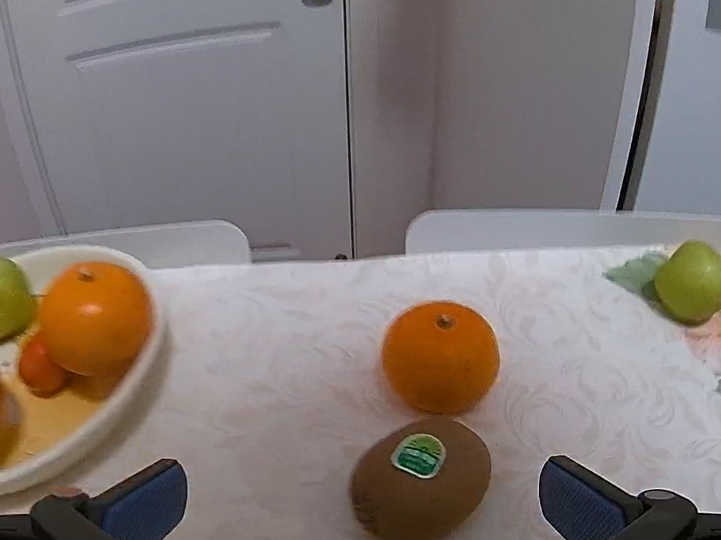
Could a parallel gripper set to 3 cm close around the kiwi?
Nope
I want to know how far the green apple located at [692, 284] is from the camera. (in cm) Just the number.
29.9
